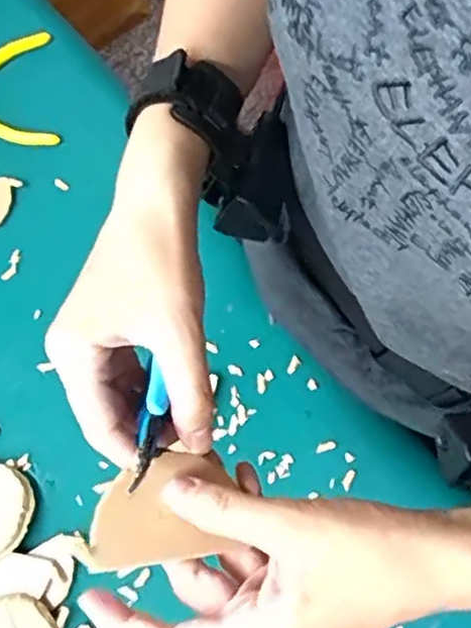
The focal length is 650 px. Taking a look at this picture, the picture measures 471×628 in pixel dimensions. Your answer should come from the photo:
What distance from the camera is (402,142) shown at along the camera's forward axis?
208mm

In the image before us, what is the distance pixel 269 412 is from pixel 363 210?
26.4 cm

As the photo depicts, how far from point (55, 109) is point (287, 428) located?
33.9 cm

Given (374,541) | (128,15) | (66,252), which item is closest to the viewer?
(374,541)

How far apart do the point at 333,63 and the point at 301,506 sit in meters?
0.166

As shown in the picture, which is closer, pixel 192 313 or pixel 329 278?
pixel 192 313

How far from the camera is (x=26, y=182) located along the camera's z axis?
1.798 ft

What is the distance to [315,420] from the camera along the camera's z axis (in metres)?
0.490

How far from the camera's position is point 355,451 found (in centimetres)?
47.9

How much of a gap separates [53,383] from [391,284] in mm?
317

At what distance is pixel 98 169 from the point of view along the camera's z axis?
1.806 feet

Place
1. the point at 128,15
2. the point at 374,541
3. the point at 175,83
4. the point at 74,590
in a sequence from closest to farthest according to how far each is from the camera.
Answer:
the point at 374,541 < the point at 175,83 < the point at 74,590 < the point at 128,15

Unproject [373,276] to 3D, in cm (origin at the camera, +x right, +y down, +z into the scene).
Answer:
(6.1, -1.7, 28.6)

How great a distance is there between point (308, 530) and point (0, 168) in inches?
16.79

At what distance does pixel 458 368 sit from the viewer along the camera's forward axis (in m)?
0.315

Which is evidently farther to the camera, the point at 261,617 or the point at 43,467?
the point at 43,467

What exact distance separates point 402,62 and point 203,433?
0.558 feet

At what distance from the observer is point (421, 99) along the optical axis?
0.639ft

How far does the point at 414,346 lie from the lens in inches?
12.31

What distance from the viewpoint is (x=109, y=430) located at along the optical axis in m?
0.280

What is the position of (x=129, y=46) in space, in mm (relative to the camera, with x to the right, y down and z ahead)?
(-230, -581, 1400)

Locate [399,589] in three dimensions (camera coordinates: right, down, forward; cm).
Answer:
(6.2, 10.3, 24.8)

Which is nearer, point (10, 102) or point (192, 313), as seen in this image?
point (192, 313)
